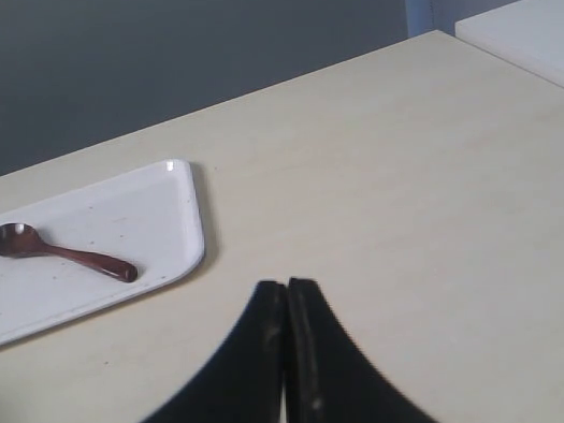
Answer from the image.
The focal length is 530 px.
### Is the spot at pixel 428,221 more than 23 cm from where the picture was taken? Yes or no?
yes

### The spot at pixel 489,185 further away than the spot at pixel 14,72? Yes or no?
no

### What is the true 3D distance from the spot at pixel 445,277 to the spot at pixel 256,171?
My estimate is 22.7 cm.

